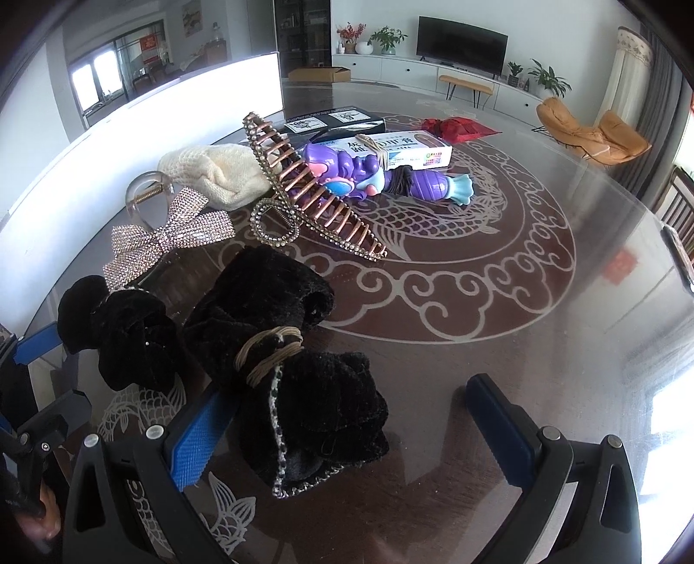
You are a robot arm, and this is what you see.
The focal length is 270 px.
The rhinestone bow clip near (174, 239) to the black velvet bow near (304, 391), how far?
4.4 inches
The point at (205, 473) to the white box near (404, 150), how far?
9.5 inches
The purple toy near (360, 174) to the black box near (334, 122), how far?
4.0 inches
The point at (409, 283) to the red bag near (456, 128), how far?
6.0 inches
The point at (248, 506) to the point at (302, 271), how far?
4.1 inches
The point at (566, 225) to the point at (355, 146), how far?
8.0 inches
